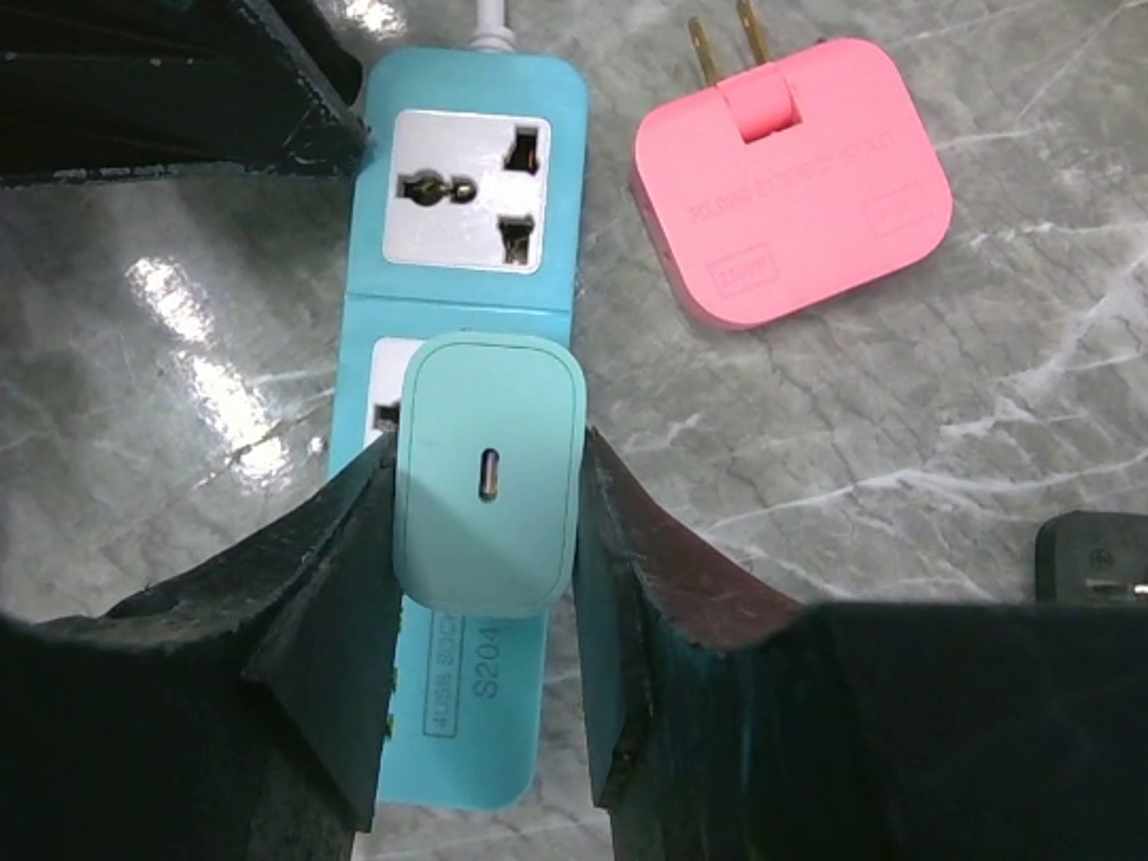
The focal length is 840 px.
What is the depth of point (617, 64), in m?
0.210
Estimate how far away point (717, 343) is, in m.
0.204
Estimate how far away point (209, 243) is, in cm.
21.1
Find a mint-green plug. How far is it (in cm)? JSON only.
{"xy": [487, 473], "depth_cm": 12.5}
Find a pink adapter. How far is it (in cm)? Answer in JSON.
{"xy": [796, 192], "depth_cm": 19.0}
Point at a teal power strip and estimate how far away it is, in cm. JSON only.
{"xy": [460, 203], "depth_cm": 17.8}
